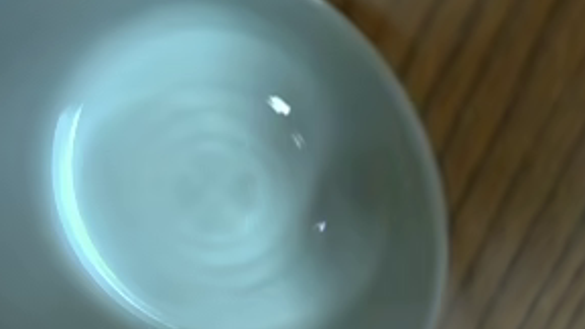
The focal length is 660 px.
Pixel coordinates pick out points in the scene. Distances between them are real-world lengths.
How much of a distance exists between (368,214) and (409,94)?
0.03 metres

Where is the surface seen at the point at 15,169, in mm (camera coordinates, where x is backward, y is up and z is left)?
(-185, -2, 73)

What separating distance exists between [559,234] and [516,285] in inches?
0.72

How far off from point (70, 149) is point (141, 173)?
0.065 feet

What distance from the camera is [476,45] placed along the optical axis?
16.3 centimetres

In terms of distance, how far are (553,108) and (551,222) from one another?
0.03 meters

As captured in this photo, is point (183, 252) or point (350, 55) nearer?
point (350, 55)

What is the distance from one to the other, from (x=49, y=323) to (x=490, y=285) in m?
0.12

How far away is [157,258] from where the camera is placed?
192mm

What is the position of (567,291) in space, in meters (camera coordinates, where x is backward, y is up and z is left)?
(-0.171, -0.035, -0.075)

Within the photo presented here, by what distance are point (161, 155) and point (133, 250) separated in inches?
1.16

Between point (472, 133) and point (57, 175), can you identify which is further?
point (57, 175)

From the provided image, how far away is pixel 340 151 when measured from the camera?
17.5cm

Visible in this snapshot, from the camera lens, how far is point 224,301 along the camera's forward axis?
0.19 m

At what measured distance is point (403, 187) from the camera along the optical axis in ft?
0.57

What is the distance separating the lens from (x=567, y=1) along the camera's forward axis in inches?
6.16

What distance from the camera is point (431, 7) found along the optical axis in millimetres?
163

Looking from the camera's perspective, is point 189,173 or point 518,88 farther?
point 189,173

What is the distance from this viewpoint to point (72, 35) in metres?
0.18

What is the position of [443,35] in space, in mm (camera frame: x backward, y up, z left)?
(-164, 32, -38)

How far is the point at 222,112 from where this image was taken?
179 millimetres
